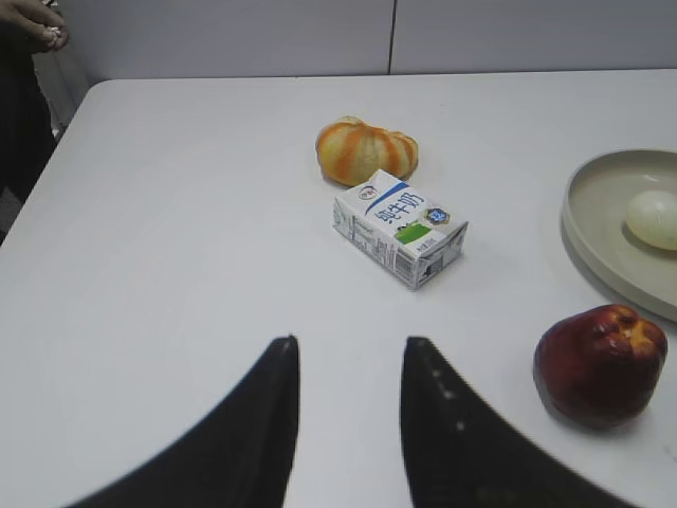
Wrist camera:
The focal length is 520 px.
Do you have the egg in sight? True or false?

True

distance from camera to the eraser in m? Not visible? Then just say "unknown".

unknown

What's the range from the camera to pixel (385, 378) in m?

0.359 metres

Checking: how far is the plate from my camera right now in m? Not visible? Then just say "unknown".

0.437 metres

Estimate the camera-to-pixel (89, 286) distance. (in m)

0.429 metres

